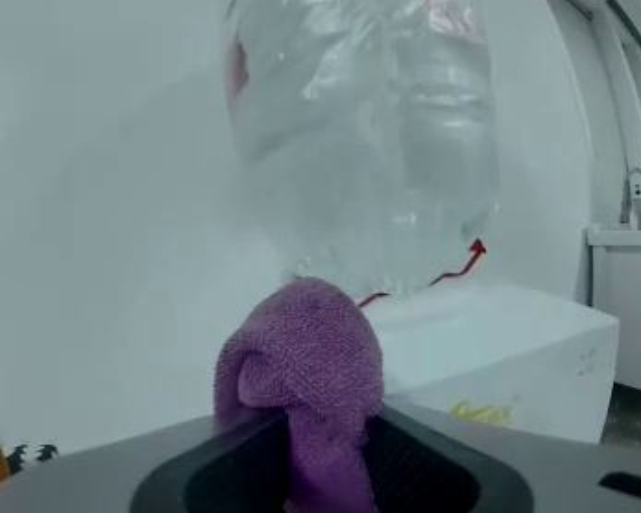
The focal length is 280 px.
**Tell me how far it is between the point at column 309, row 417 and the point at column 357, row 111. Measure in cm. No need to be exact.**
17 centimetres

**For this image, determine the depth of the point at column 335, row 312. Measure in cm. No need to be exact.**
10 centimetres

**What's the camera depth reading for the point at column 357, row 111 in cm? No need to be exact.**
16 centimetres

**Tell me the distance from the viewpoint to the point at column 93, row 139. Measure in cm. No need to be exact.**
37 centimetres

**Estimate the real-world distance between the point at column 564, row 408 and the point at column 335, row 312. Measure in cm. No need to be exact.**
21 centimetres

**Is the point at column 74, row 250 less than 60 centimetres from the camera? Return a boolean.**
True

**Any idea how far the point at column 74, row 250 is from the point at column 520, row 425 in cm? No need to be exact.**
59 centimetres

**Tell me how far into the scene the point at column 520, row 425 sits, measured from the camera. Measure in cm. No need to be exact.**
15 centimetres

